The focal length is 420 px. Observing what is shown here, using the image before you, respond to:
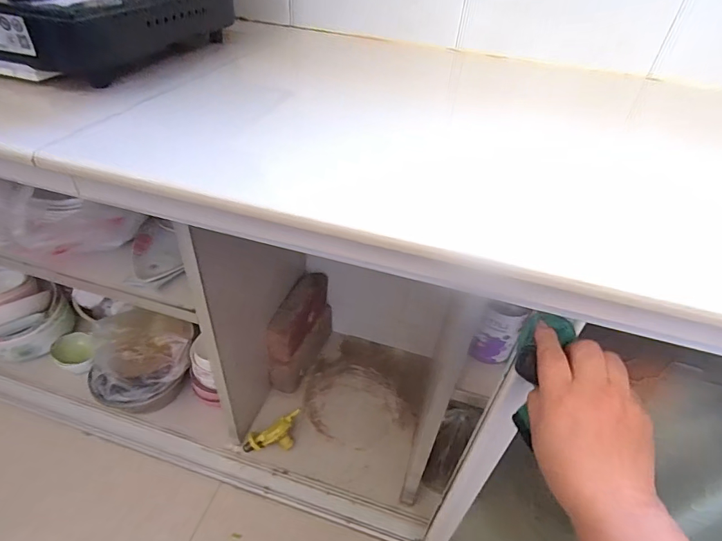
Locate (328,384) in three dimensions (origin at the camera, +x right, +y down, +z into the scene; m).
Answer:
(-0.083, 0.291, 1.074)

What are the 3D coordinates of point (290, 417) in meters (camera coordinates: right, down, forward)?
(-0.158, 0.330, 0.945)

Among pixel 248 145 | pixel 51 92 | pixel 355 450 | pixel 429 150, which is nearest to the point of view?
pixel 51 92

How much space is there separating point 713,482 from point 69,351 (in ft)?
4.081

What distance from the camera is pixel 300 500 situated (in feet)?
2.812

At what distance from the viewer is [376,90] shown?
0.774 m

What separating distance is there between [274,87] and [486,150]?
410 millimetres

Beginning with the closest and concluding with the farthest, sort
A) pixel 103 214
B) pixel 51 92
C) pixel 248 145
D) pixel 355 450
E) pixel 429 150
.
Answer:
pixel 51 92
pixel 103 214
pixel 248 145
pixel 429 150
pixel 355 450

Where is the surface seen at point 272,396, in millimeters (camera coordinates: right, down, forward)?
(-221, 316, 1054)

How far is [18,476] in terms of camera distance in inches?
33.50

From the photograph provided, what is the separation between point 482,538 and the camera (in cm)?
93.4

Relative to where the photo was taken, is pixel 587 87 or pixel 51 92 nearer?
pixel 51 92

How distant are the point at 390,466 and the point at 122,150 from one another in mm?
777

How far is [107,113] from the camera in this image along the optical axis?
503 millimetres

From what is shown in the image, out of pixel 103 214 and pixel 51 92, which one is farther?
pixel 103 214

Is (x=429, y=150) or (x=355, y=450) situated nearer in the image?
(x=429, y=150)

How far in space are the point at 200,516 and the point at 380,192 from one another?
28.55 inches

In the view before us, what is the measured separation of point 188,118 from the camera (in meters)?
0.619

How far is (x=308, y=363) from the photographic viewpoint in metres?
1.096

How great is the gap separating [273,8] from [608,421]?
781 mm

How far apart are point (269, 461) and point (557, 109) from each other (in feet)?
2.944

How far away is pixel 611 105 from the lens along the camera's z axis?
71.7cm

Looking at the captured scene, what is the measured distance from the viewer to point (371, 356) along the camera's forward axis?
115.1 centimetres
